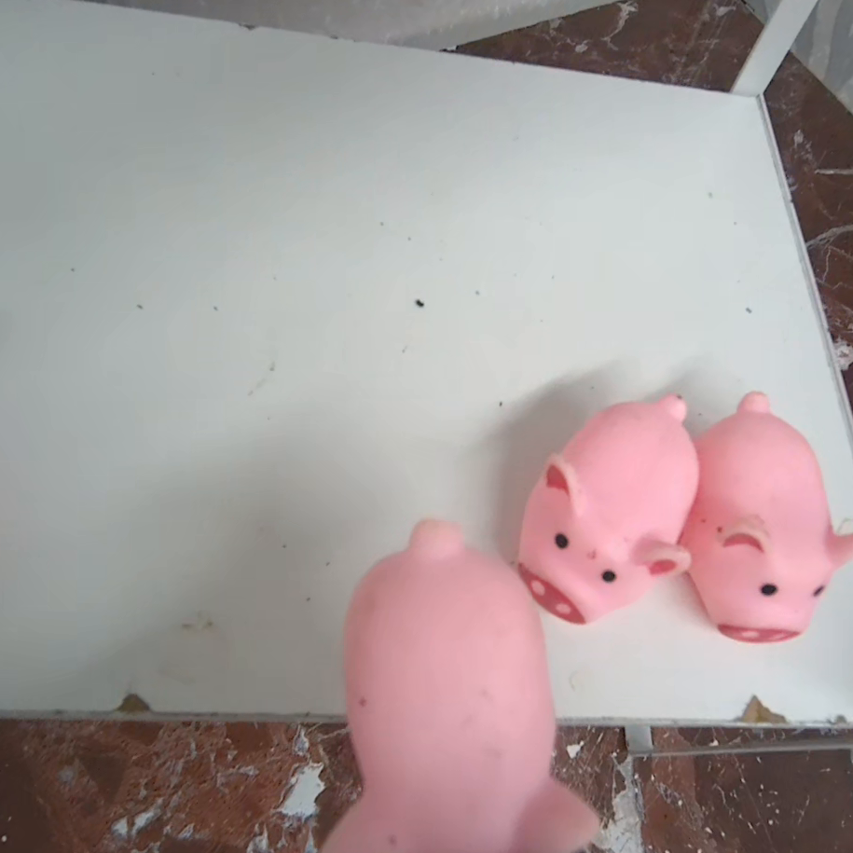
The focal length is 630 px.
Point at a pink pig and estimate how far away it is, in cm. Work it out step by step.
Pixel: (611, 497)
Edge pixels: (529, 499), (686, 515)
Span in the image = √((686 − 529)² + (515 − 499)²) = 158 px
Real span ≈ 3.2 cm
Depth = focal length × real span / span in the image = 630 × 3.2 / 158 = 12.8 cm
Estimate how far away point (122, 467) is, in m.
0.141
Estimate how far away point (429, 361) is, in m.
0.164
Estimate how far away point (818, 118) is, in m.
0.493
